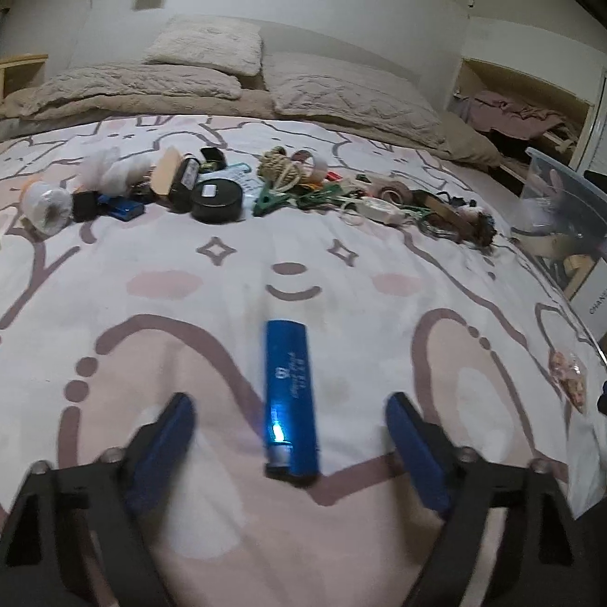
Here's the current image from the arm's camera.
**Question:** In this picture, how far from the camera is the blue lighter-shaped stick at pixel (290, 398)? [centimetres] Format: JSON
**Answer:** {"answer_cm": 12.0}

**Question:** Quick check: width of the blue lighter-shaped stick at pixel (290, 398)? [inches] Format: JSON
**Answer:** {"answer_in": 0.8}

